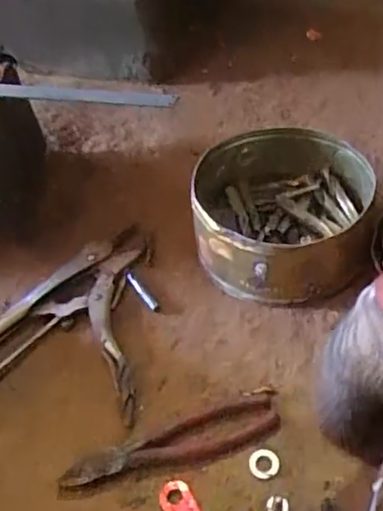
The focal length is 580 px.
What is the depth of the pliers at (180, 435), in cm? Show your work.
Edge pixels: (60, 488), (272, 407)
Real size across the view ≈ 18.3 cm
Size in the image = √((272 − 60)² + (488 − 407)²) = 227 px
Depth = focal length × real size / size in the image = 580 × 18.3 / 227 = 46.8 cm
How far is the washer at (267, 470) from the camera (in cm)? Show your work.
Edge pixels: (264, 448), (264, 480)
Real size across the view ≈ 2.6 cm
Size in the image = 480 − 448 = 32 px
Depth = focal length × real size / size in the image = 580 × 2.6 / 32 = 47.1 cm
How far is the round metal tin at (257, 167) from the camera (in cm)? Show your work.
Edge pixels: (192, 216), (375, 216)
Real size across the view ≈ 19.4 cm
Size in the image = 375 − 192 = 183 px
Depth = focal length × real size / size in the image = 580 × 19.4 / 183 = 61.5 cm
